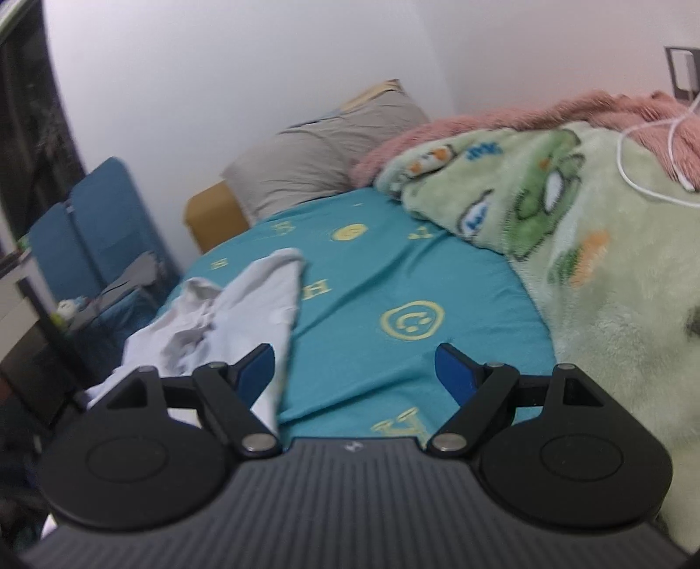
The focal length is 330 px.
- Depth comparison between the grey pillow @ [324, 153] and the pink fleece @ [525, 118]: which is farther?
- The grey pillow is further.
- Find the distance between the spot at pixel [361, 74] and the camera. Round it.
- Maybe 103 centimetres.
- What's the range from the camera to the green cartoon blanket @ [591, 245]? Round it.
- Approximately 18 centimetres.
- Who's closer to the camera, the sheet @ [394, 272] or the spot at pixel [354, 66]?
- The sheet @ [394, 272] is closer to the camera.
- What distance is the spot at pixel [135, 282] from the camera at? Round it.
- Somewhere near 95 centimetres.
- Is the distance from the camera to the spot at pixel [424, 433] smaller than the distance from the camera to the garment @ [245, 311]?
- yes
